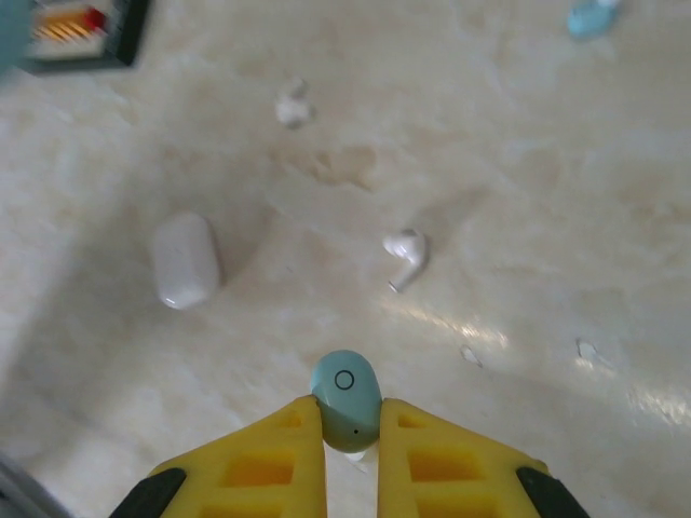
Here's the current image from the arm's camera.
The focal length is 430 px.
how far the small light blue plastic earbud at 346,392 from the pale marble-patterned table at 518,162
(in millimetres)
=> About 174 mm.
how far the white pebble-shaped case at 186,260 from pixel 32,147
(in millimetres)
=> About 251 mm.
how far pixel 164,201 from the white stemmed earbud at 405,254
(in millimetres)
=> About 190 mm.
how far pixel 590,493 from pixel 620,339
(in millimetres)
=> About 67 mm.
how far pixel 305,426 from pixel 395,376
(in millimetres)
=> About 150 mm.
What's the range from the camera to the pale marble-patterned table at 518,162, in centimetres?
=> About 21.5 cm.
